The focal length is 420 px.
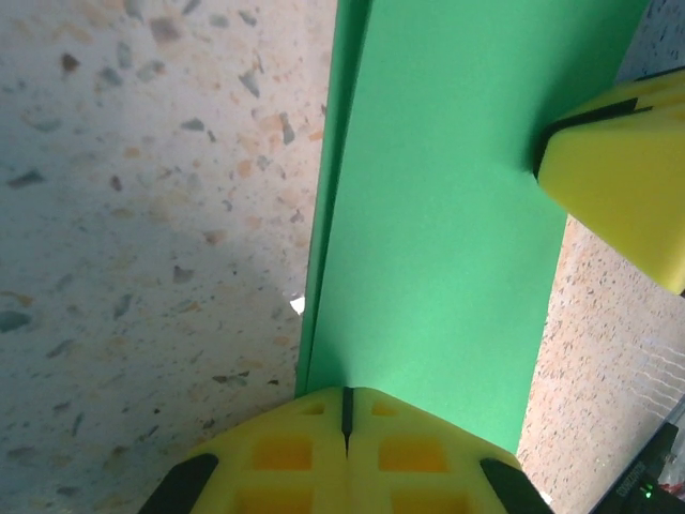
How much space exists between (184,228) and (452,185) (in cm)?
5.9

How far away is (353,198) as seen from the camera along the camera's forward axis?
0.078 m

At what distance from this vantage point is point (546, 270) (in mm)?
134

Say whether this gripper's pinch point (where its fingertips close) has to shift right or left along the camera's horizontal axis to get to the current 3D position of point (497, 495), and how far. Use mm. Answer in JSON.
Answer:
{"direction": "right", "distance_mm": 19}

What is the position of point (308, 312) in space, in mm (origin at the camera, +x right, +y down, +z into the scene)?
(-6, 11, 80)

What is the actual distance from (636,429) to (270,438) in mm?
366

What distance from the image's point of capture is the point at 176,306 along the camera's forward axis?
0.208ft

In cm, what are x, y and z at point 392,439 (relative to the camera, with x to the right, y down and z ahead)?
(0.8, 3.0, 6.8)

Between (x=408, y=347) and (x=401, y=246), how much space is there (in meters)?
0.027

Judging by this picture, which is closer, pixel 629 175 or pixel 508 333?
pixel 629 175

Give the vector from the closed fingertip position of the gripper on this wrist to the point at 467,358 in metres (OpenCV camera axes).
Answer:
(0.035, -0.005, 0.027)

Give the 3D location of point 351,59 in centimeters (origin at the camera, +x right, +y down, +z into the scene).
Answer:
(0.2, -3.3, 6.9)

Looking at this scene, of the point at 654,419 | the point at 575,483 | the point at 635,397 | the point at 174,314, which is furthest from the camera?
the point at 654,419

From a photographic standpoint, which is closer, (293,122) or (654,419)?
(293,122)

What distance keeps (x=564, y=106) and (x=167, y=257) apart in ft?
0.353

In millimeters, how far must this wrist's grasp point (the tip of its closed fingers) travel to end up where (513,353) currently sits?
72

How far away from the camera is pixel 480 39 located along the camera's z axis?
3.35 inches

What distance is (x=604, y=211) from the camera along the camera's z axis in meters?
0.093

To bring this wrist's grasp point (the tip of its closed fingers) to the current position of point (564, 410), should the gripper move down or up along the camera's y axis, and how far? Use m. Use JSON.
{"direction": "down", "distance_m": 0.039}

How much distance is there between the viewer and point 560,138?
9.8 centimetres

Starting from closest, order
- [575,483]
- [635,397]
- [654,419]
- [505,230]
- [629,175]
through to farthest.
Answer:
[629,175] → [505,230] → [575,483] → [635,397] → [654,419]

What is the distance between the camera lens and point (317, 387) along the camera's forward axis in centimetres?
8.7

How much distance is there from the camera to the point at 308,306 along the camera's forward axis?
0.080 metres

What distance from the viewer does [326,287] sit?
0.262ft

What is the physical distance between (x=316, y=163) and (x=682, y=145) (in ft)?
0.225
